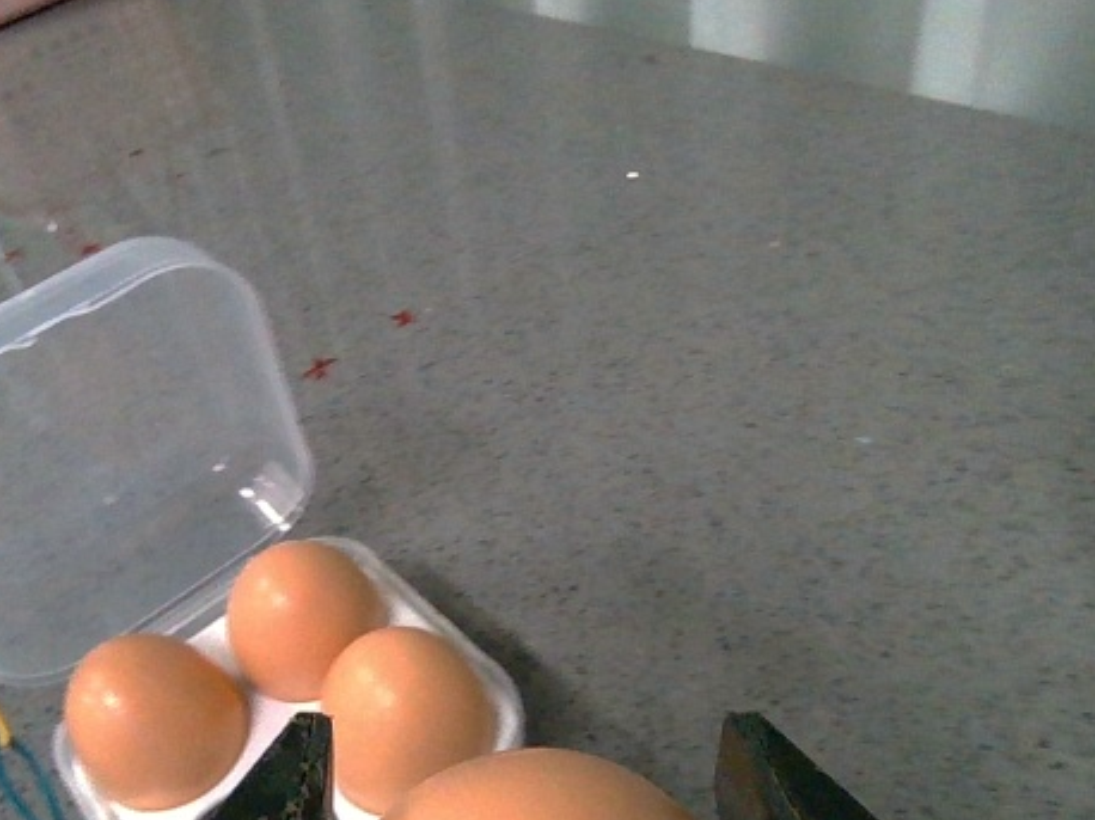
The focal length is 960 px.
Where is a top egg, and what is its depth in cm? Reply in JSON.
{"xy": [300, 603], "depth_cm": 23.8}
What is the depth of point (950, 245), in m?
0.367
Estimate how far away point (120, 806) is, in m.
0.235
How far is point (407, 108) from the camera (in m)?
0.583
